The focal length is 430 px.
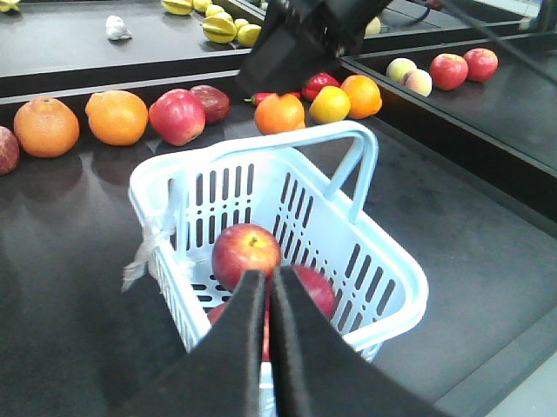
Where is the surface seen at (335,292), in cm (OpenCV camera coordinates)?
(7.0, 10.9, 45.0)

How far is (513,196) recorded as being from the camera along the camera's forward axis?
745mm

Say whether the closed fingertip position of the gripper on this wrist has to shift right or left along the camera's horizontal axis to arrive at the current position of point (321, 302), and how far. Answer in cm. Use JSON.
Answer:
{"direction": "right", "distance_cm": 5.2}

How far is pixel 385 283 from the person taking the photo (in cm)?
38.5

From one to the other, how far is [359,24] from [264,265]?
25.9 cm

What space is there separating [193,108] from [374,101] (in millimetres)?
389

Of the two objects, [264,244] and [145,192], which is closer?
[145,192]

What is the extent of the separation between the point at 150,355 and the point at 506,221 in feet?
1.87

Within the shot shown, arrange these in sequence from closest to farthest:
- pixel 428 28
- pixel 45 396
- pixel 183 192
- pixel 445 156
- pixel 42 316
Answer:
pixel 183 192, pixel 45 396, pixel 42 316, pixel 445 156, pixel 428 28

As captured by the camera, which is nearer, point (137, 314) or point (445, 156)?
point (137, 314)

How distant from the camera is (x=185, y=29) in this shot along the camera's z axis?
1280mm

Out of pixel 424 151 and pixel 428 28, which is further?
pixel 428 28

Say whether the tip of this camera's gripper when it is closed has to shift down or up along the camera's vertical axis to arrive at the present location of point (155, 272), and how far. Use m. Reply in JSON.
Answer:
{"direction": "down", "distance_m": 0.054}

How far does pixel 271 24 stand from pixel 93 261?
1.161 feet

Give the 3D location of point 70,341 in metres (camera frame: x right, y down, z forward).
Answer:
(-0.197, 0.153, 0.431)

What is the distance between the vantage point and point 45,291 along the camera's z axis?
0.48m

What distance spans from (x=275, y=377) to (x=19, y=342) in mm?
427

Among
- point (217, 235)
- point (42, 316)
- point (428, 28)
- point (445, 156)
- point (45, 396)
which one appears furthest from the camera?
point (428, 28)

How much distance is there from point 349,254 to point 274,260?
93 millimetres

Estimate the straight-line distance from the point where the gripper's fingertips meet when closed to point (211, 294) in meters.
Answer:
0.39

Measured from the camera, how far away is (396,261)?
37.4 cm

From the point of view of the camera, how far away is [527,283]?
1.886 ft

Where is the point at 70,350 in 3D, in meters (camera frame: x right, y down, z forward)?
(-0.193, 0.159, 0.424)

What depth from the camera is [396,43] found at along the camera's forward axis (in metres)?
1.24

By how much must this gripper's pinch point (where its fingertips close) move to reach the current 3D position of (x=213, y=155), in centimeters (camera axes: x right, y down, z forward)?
(-3.8, -5.4, 17.7)

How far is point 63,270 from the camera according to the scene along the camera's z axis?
0.50 meters

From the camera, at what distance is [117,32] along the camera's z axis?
1.11 m
